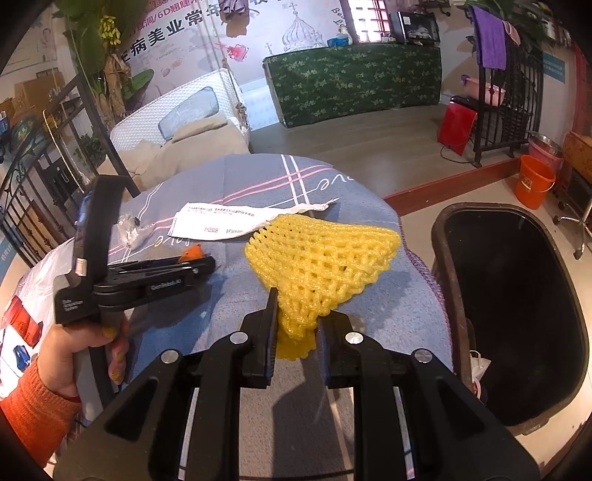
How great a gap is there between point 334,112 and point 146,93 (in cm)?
202.7

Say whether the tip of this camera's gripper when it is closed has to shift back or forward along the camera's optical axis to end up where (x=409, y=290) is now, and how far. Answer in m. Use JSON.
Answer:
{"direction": "forward", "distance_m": 0.022}

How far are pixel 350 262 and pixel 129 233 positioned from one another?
34.3 centimetres

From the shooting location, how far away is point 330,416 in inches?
4.11

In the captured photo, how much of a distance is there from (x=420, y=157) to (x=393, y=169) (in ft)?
0.814

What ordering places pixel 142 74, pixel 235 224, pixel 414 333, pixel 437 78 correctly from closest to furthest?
pixel 414 333, pixel 235 224, pixel 142 74, pixel 437 78

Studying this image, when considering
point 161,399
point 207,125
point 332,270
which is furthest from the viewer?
point 207,125

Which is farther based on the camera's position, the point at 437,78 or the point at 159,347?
the point at 437,78

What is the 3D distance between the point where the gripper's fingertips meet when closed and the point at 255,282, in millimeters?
86

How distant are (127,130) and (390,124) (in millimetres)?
2193

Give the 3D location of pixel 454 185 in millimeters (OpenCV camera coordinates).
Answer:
(888, -307, 1046)

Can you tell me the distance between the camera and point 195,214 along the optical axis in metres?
0.298

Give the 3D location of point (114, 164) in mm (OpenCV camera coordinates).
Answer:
(-682, -279, 609)

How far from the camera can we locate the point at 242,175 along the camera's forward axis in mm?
358

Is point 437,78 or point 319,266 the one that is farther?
point 437,78

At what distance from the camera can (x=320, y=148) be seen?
153.0cm

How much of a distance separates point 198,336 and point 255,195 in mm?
200

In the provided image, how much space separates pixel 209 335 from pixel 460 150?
1611 millimetres

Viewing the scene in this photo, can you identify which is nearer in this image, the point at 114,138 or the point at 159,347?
the point at 159,347

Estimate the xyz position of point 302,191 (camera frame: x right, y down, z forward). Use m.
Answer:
(0.006, -0.061, 0.287)

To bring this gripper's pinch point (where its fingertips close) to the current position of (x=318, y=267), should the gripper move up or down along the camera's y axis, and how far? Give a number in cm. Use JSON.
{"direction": "up", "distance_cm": 2.3}

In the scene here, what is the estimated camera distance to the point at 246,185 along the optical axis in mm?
331

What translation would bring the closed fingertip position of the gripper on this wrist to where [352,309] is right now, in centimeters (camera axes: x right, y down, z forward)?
(3.8, 1.3, 2.6)

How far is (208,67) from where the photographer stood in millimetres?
1703

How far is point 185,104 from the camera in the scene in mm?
1340

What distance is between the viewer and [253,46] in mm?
1656

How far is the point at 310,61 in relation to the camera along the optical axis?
156.1 cm
